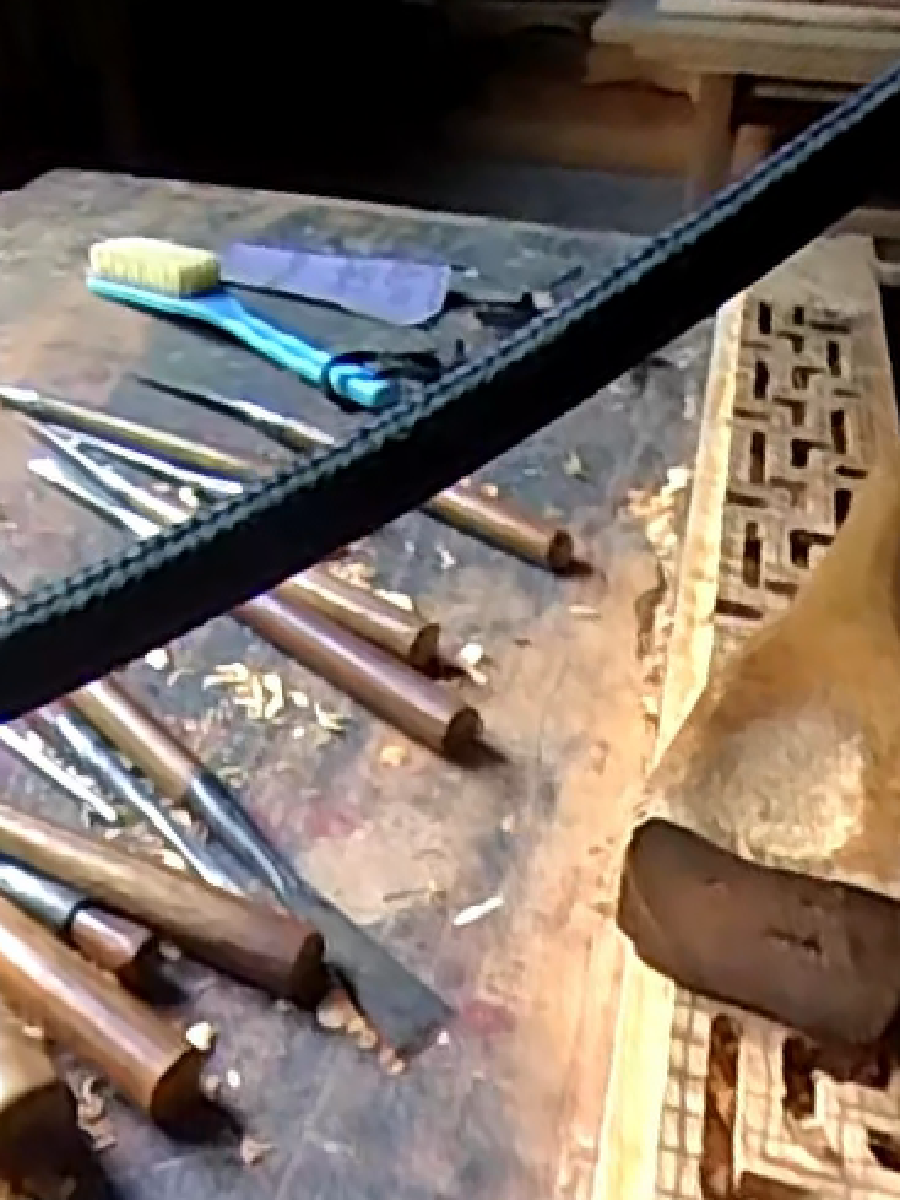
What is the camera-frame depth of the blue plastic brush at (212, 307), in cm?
74.2
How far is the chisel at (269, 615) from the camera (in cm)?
53.3
